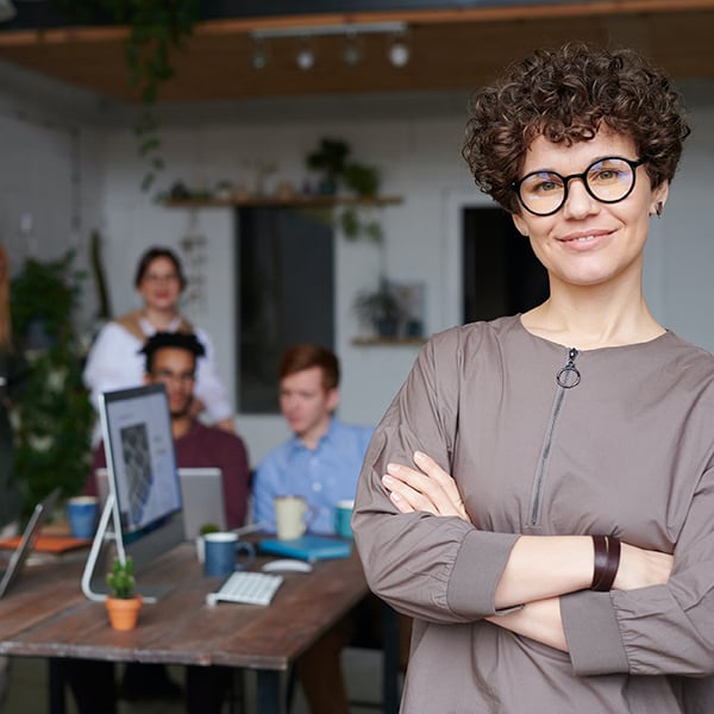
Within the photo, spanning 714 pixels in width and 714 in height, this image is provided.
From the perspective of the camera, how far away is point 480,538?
1310mm

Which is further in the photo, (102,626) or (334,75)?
(334,75)

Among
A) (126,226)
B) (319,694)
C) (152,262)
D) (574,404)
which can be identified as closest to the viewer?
(574,404)

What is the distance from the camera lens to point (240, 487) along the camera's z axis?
3.72m

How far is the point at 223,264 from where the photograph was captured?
743cm

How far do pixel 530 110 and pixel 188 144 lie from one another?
6.39 m

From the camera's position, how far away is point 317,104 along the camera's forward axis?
23.8ft

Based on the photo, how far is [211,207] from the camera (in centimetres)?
743

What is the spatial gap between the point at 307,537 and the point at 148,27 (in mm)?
2980

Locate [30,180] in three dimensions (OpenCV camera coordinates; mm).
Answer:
(-2053, -1111, 6863)

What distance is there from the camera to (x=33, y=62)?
6.23m

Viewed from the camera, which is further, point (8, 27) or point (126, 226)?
point (126, 226)

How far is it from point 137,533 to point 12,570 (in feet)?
1.02

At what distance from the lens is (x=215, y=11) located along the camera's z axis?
525 centimetres

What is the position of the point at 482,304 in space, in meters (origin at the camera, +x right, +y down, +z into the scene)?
(0.93, -0.39, 8.06)

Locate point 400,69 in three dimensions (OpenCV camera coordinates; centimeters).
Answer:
(25, -168, 639)

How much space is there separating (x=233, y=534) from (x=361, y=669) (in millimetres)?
1702

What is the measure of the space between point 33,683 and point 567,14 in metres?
3.66

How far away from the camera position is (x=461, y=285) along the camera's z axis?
7.11 meters

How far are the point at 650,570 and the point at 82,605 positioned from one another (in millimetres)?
1594

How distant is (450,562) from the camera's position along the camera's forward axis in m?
1.31

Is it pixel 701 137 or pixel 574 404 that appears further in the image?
pixel 701 137

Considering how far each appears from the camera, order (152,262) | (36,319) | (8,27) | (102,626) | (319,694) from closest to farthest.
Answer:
1. (102,626)
2. (319,694)
3. (152,262)
4. (8,27)
5. (36,319)
